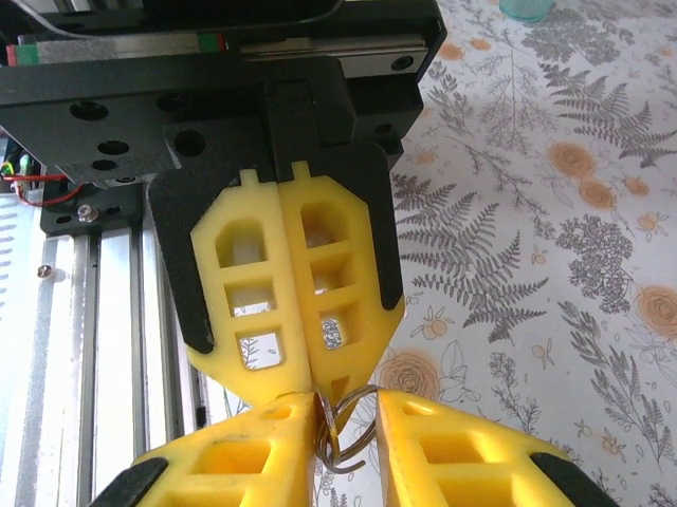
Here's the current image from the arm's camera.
Query: I want to touch the key @ (329, 420). How should I move, in my own frame in mm? Leave out the unit. Use signs: + is right and up and forward.
Result: [-4, -1, -2]
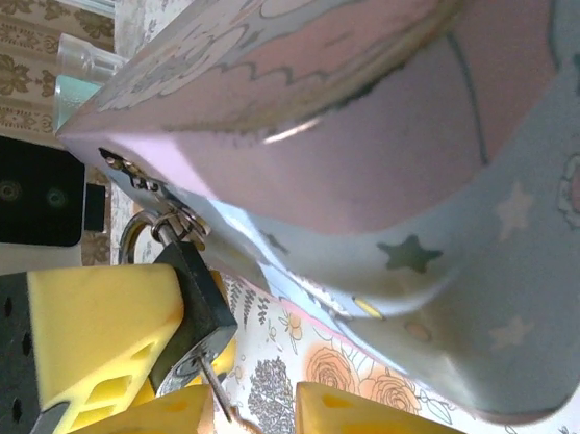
Query: I want to touch the padlock @ (190, 312). How should I move, in my own frame in mm? Leave out the unit. Positive means right and up and forward.
Result: [-15, 17, 12]
